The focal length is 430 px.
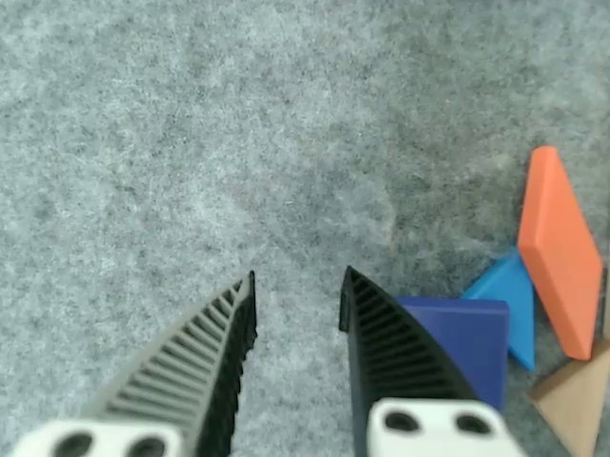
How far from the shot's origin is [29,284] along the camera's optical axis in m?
0.151

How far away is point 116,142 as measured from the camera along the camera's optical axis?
149 millimetres

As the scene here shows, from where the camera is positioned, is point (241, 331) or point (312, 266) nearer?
point (241, 331)

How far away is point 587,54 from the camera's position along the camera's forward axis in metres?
0.154

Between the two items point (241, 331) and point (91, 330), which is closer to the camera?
point (241, 331)

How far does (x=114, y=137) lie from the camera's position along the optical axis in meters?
0.148

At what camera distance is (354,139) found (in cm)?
15.2

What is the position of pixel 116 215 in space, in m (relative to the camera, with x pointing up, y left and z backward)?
(0.003, 0.061, -0.150)

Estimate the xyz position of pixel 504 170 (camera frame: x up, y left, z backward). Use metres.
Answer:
(0.019, -0.075, -0.155)

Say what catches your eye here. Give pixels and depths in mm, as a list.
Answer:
- dark blue triangle (472, 344): 129 mm

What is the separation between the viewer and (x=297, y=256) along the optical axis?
15.2 cm

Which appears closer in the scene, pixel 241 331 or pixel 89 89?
pixel 241 331

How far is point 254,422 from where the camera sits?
156 mm

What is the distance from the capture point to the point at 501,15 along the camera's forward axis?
0.153 meters

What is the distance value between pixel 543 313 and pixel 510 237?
0.095 ft

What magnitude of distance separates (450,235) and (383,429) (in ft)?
0.307

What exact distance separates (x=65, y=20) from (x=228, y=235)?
91mm

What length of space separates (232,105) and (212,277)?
6.0 centimetres
